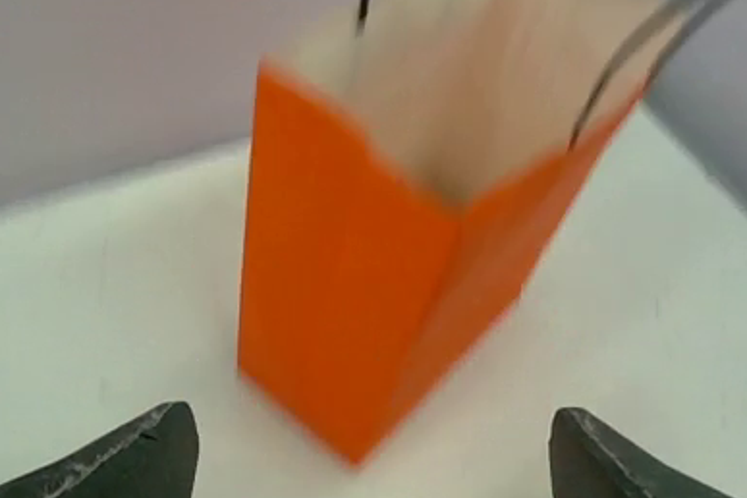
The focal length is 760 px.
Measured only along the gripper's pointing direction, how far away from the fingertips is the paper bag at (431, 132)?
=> 331 millimetres in the pointing direction.
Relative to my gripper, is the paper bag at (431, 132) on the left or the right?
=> Looks like right.
